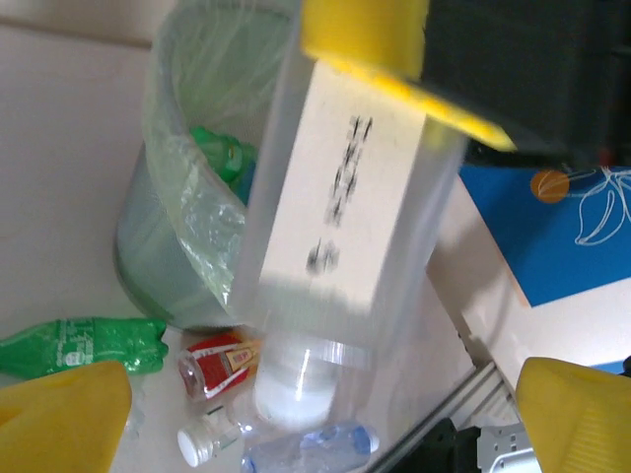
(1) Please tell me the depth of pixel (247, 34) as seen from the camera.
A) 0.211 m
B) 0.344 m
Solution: B
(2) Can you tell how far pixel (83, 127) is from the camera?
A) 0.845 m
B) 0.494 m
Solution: B
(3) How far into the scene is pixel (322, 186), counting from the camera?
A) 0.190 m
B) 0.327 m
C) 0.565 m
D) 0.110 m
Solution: D
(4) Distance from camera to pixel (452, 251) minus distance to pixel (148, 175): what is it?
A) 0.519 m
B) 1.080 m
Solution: A
